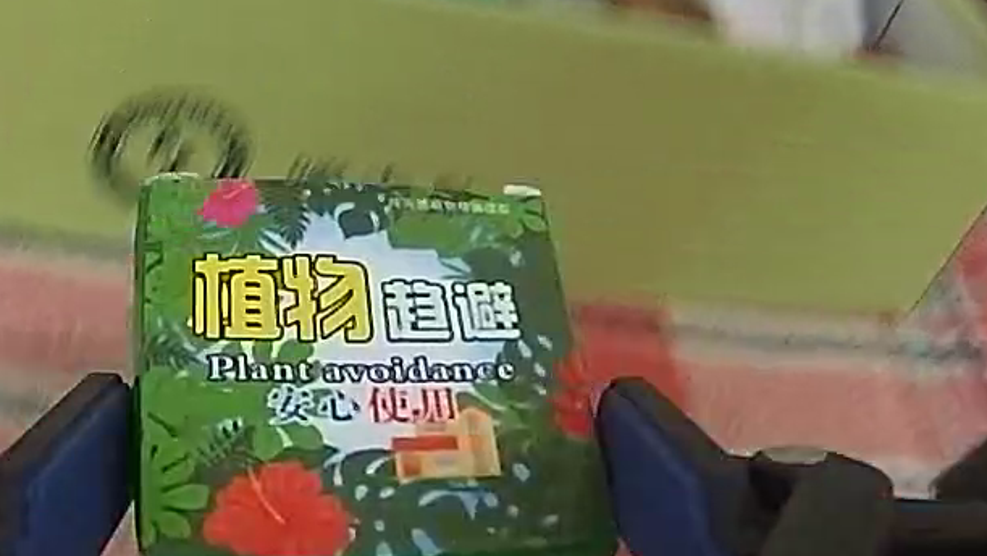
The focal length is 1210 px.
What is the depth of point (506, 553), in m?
0.130
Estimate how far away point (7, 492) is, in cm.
10.6
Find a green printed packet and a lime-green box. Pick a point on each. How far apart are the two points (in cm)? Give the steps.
Green printed packet: pixel (370, 445), depth ≈ 13.6 cm
Lime-green box: pixel (693, 168), depth ≈ 28.8 cm
Offset in the image plane ≈ 8.3 cm
Depth offset = 28.8 − 13.6 = 15.2 cm
Straight-line distance = √(offset in the image plane² + depth offset²) = √(8.3² + 15.2²) = 17.3 cm
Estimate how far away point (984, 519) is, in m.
0.089
